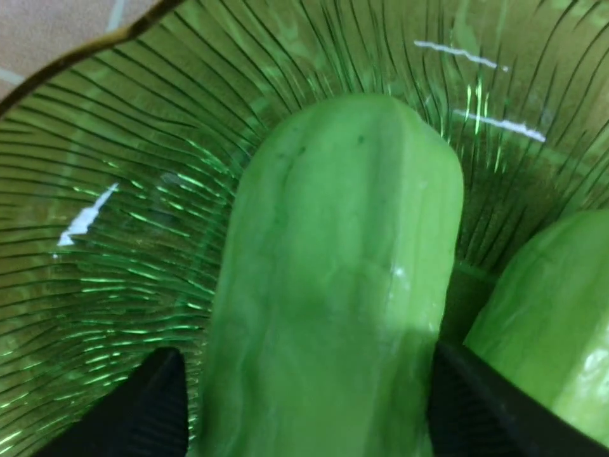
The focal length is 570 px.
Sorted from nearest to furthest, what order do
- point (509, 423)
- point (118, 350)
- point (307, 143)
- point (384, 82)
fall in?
point (509, 423), point (307, 143), point (384, 82), point (118, 350)

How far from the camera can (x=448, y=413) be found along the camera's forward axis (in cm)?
10.1

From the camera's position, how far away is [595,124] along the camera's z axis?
0.444ft

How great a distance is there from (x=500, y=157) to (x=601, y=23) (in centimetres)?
3.7

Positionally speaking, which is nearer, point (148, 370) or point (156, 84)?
point (148, 370)

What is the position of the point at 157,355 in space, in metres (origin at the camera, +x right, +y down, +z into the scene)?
(-0.028, 0.024, 0.109)

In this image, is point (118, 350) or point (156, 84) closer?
point (156, 84)

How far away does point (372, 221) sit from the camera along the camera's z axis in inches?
4.08

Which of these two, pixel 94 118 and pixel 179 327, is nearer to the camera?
pixel 94 118

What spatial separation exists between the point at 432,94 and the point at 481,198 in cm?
3.6

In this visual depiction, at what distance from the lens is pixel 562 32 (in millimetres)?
123

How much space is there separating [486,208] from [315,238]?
70 mm

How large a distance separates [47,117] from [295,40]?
0.194 ft

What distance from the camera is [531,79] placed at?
0.432 ft

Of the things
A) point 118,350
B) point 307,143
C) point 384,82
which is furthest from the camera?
point 118,350

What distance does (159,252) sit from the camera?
0.159 metres

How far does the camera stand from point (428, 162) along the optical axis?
0.352ft

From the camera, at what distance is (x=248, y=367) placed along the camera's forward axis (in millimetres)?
105

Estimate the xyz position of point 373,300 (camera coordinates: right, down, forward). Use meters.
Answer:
(0.012, 0.013, 0.102)

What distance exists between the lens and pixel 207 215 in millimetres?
159

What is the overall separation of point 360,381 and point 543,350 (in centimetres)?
5.2

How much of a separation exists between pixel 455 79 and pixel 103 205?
9.3 centimetres

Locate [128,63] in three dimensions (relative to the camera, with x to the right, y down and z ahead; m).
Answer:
(-0.039, -0.037, 0.128)
